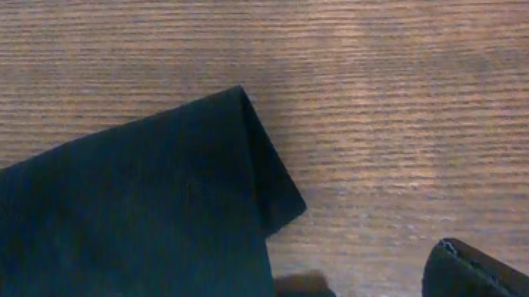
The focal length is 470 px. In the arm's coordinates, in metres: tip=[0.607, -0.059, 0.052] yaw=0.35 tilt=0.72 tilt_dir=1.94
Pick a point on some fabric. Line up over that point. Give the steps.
Fabric: at (126, 222)
Spot straight below the gripper: (214, 251)
Offset right in the image ≈ -0.029 m
Offset up in the image ≈ 0.009 m
Image right, in the arm's axes = (cos(yaw), sin(yaw)) = (cos(0.35), sin(0.35)) = (0.939, 0.343)
Image up, in the arm's axes = (-sin(yaw), cos(yaw)) = (-0.343, 0.939)
Move = offset right × image right + offset up × image up = -0.029 × (0.939, 0.343) + 0.009 × (-0.343, 0.939) = (-0.030, -0.001) m
Target = tip + move = (0.607, -0.059) + (-0.030, -0.001) = (0.577, -0.060) m
Length of the move = √((-0.030)² + (-0.001)²) = 0.030 m
Already lined up (within 0.02 m)? 0.030 ≥ 0.02, so no
